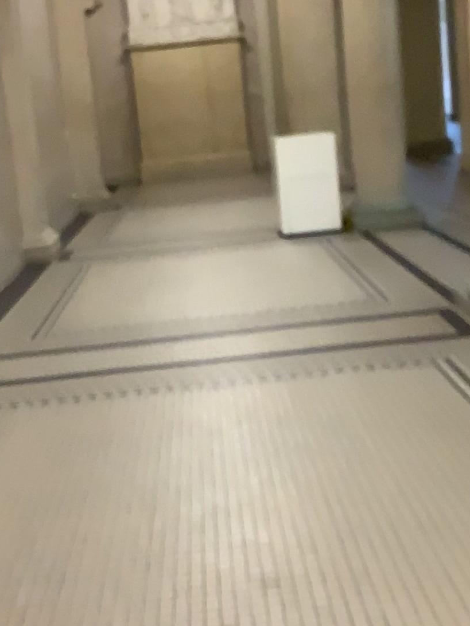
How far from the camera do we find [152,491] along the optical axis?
355cm

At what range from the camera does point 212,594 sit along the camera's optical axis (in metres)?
2.80

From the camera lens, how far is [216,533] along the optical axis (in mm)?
3168

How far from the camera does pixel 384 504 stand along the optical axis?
3.27 metres

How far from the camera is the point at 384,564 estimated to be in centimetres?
287

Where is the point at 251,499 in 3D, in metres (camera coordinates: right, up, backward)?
(0.06, -0.67, -3.40)

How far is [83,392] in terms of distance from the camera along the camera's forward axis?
15.8 ft

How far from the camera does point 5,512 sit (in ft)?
11.4

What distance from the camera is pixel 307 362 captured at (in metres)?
4.99

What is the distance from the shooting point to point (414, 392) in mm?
4375
